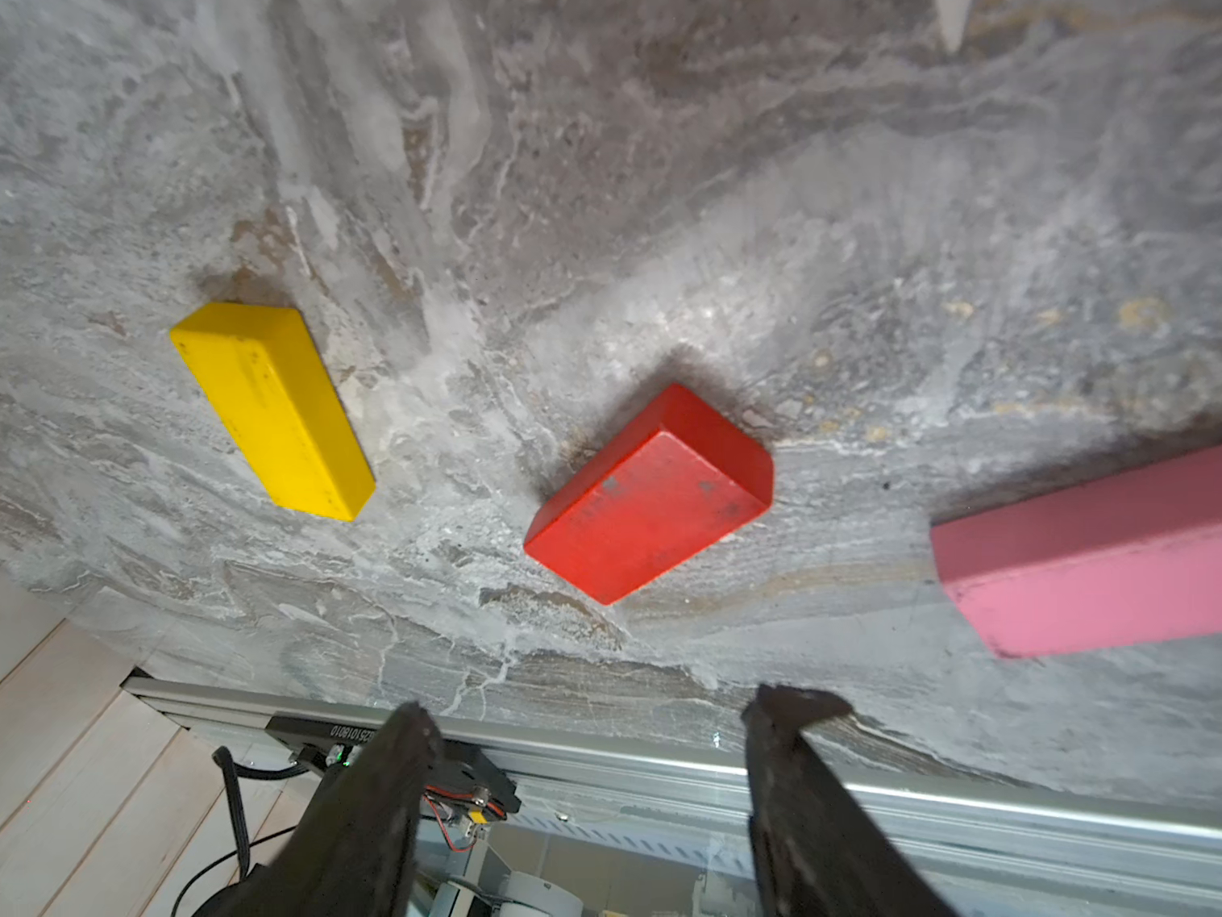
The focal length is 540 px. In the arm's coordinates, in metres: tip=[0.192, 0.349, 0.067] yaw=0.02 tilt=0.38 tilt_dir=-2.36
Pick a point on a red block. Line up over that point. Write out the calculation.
Red block: pixel (650, 493)
Going straight down, the gripper lands at: (644, 540)
Gap right in the picture ~ 0.000 m
Gap up in the picture ~ 0.015 m
Picture right, in the arm's axes = (cos(yaw), sin(yaw)) = (cos(0.02), sin(0.02)) = (1.000, 0.020)
Picture up, in the arm's axes = (-sin(yaw), cos(yaw)) = (-0.020, 1.000)
Move = gap right * picture right + gap up * picture up = 0.000 * (1.000, 0.020) + 0.015 * (-0.020, 1.000) = (0.000, 0.015) m
New position = tip + move = (0.192, 0.349) + (0.000, 0.015) = (0.192, 0.364) m
Distance to move = sqrt(0.000**2 + 0.015**2) = 0.015 m
Lined up already (within 0.02 m)? 0.015 < 0.02, so yes
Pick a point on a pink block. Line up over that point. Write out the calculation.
Pink block: pixel (1169, 536)
Going straight down, the gripper lands at: (644, 540)
Gap right in the picture ~ 0.085 m
Gap up in the picture ~ 0.030 m
Picture right, in the arm's axes = (cos(yaw), sin(yaw)) = (cos(0.02), sin(0.02)) = (1.000, 0.020)
Picture up, in the arm's axes = (-sin(yaw), cos(yaw)) = (-0.020, 1.000)
Move = gap right * picture right + gap up * picture up = 0.085 * (1.000, 0.020) + 0.030 * (-0.020, 1.000) = (0.084, 0.032) m
New position = tip + move = (0.192, 0.349) + (0.084, 0.032) = (0.276, 0.381) m
Distance to move = sqrt(0.084**2 + 0.032**2) = 0.090 m
Lined up already (within 0.02 m)? 0.090 >= 0.02, so no
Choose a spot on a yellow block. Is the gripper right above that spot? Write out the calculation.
Yellow block: pixel (273, 410)
Going straight down, the gripper lands at: (644, 540)
Gap right in the picture ~ -0.094 m
Gap up in the picture ~ 0.016 m
Picture right, in the arm's axes = (cos(yaw), sin(yaw)) = (cos(0.02), sin(0.02)) = (1.000, 0.020)
Picture up, in the arm's axes = (-sin(yaw), cos(yaw)) = (-0.020, 1.000)
Move = gap right * picture right + gap up * picture up = -0.094 * (1.000, 0.020) + 0.016 * (-0.020, 1.000) = (-0.094, 0.014) m
New position = tip + move = (0.192, 0.349) + (-0.094, 0.014) = (0.098, 0.363) m
Distance to move = sqrt((-0.094)**2 + 0.014**2) = 0.095 m
Lined up (within 0.02 m)? 0.095 >= 0.02, so no
